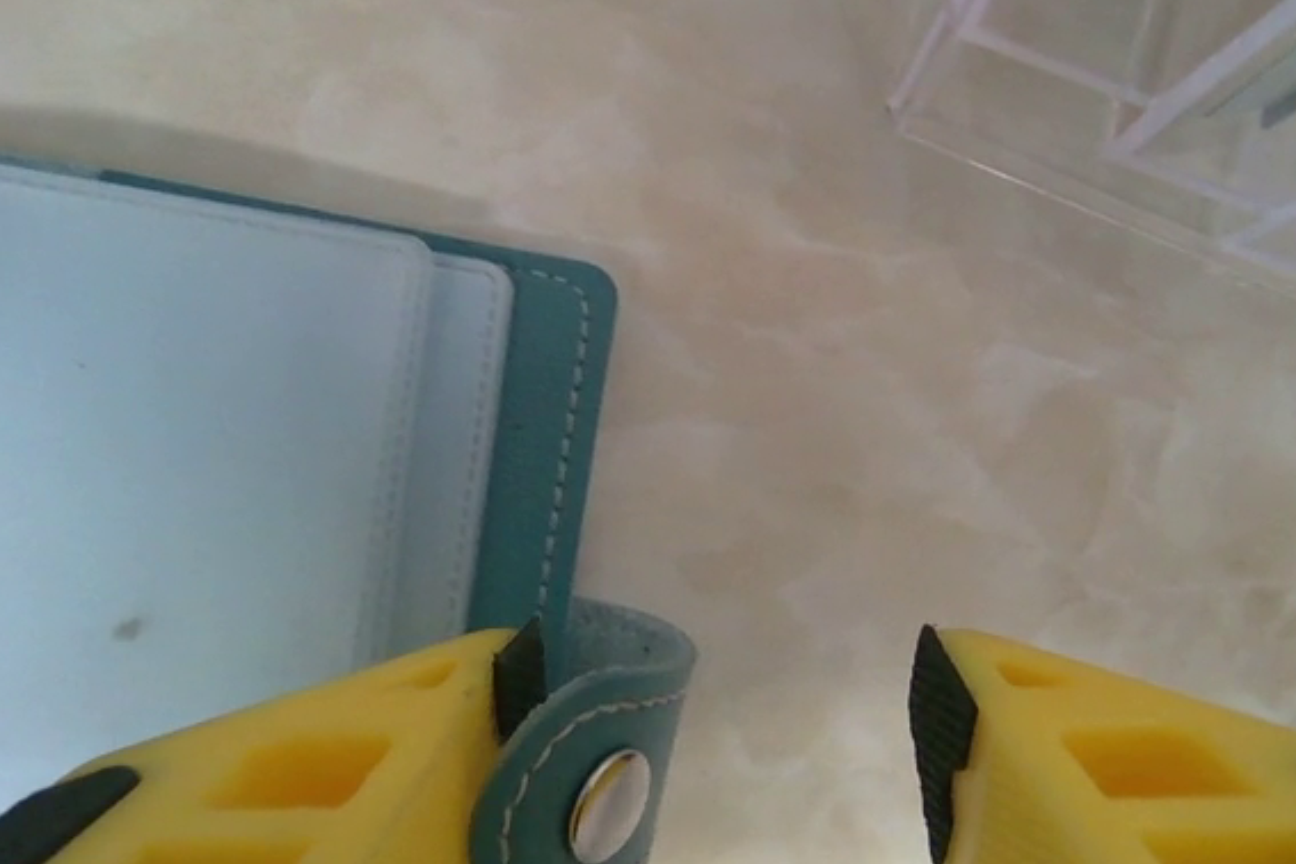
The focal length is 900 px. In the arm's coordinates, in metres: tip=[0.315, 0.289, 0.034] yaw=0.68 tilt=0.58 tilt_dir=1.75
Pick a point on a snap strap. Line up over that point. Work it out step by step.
Snap strap: pixel (588, 760)
Going straight down, the gripper lands at: (669, 614)
Offset right in the image ≈ -0.015 m
Offset up in the image ≈ -0.004 m
Image right, in the arm's axes = (cos(yaw), sin(yaw)) = (cos(0.68), sin(0.68)) = (0.778, 0.629)
Image up, in the arm's axes = (-sin(yaw), cos(yaw)) = (-0.629, 0.778)
Move = offset right * image right + offset up * image up = -0.015 * (0.778, 0.629) + (-0.004) * (-0.629, 0.778) = (-0.009, -0.013) m
Target = tip + move = (0.315, 0.289) + (-0.009, -0.013) = (0.306, 0.276) m
Distance to move = sqrt((-0.009)^2 + (-0.013)^2) = 0.016 m
Lined up before moving (within 0.02 m)? 0.016 < 0.02, so yes
